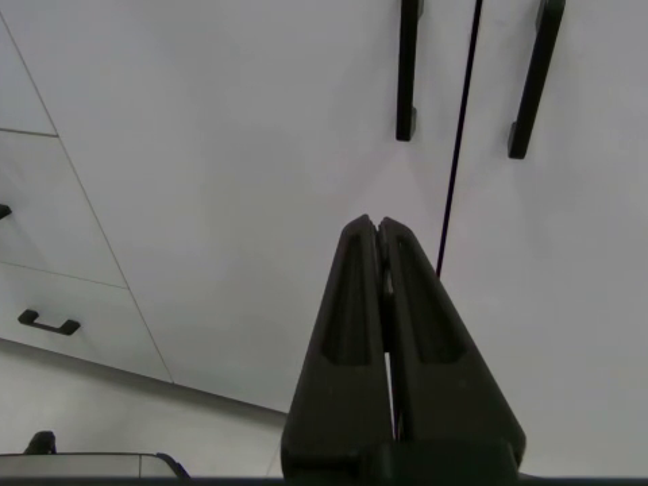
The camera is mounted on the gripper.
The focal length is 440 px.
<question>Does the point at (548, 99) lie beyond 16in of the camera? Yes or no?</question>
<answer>No.</answer>
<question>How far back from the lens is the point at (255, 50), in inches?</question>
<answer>12.6in.</answer>
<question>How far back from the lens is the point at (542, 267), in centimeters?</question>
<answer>34.0cm.</answer>
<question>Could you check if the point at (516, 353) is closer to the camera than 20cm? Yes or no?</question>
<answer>No.</answer>
